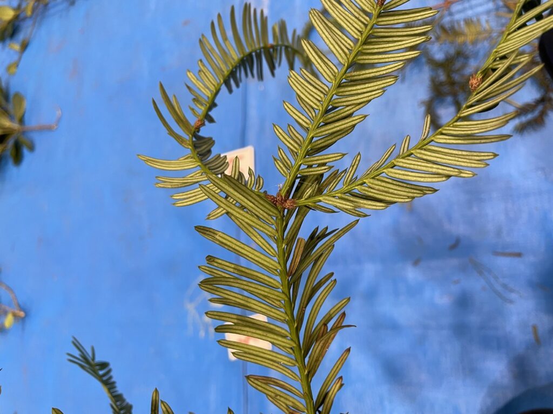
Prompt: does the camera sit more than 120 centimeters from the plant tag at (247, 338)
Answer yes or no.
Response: no

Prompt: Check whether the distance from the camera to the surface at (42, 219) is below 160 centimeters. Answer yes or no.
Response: yes

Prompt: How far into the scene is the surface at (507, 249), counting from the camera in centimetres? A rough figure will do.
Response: 50

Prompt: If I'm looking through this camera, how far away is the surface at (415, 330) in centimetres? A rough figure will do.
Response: 52

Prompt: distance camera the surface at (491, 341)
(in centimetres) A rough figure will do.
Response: 49

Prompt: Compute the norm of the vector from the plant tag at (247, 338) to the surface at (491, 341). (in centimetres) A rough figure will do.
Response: 22

